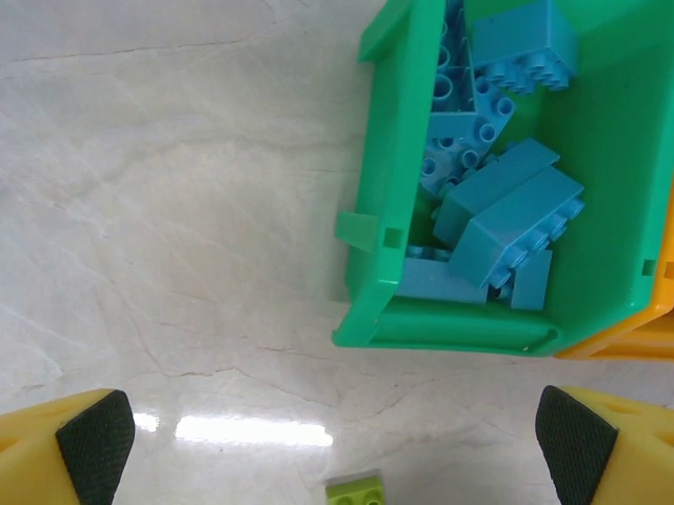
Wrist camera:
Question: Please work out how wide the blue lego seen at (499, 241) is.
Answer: 2.8 cm.

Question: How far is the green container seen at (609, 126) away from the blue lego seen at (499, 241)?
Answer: 8.1 cm.

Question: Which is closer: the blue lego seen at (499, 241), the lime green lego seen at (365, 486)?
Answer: The blue lego.

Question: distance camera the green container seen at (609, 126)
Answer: 18.7 cm.

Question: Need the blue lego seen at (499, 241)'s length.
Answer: 7.0 cm.

